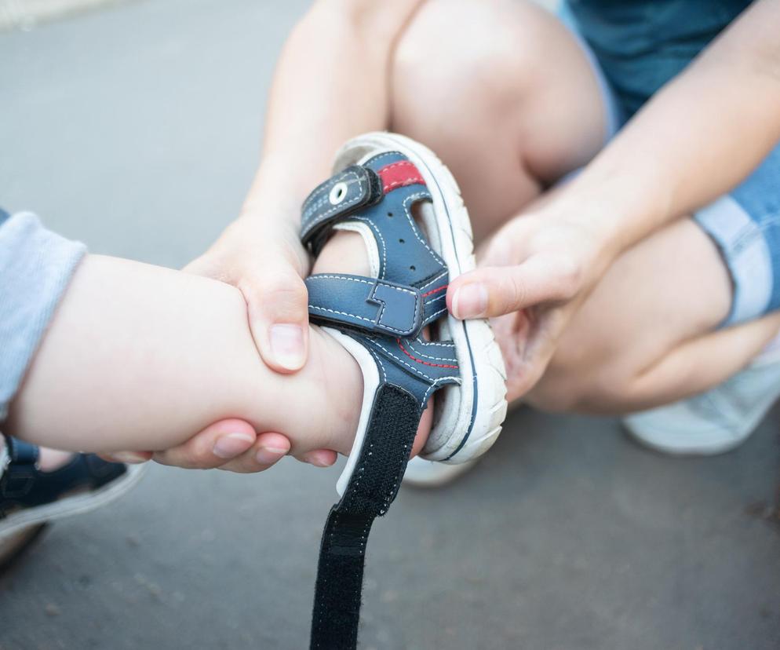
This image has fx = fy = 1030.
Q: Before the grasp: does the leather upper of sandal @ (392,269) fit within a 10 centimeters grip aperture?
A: Yes.
